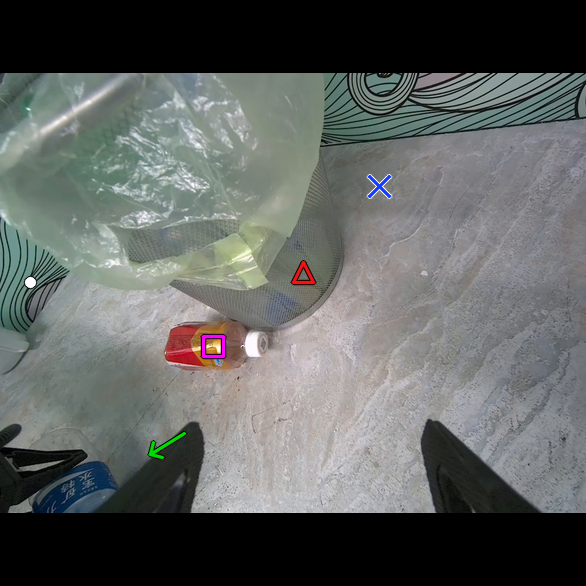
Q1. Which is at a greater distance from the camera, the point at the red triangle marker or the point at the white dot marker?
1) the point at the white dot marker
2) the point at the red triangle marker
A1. 1

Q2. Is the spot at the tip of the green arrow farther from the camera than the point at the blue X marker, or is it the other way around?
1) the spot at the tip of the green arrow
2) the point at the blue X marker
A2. 2

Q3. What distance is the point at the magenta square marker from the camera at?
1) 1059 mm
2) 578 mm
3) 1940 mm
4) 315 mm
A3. 4

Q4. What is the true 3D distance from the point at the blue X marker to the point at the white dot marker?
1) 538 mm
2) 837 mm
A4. 2

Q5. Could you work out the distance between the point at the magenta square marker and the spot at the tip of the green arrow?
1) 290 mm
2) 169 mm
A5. 2

